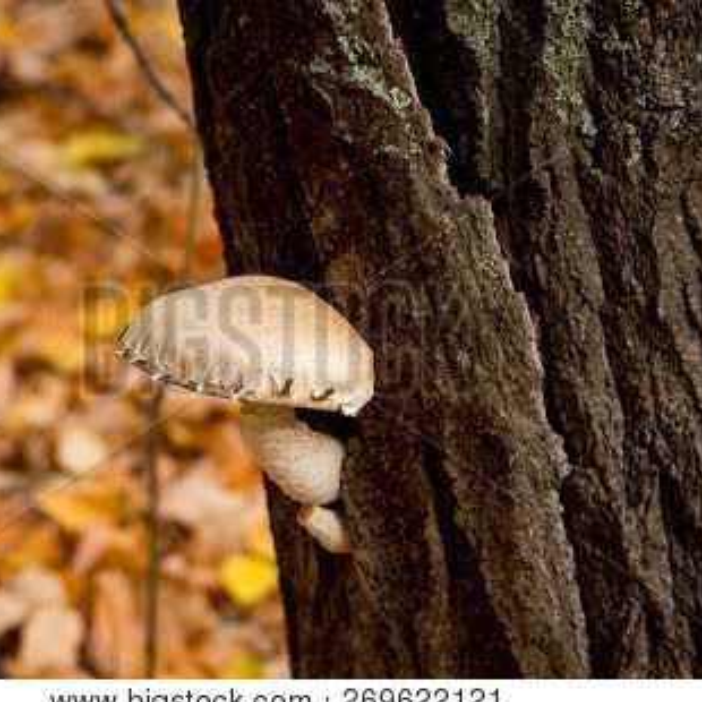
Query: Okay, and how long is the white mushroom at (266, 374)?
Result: 110 mm
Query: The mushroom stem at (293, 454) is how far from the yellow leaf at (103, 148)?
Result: 968 mm
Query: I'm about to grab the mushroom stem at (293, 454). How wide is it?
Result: 25 mm
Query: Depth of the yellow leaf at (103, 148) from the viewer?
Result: 1485 mm
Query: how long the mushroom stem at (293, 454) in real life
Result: 51 mm
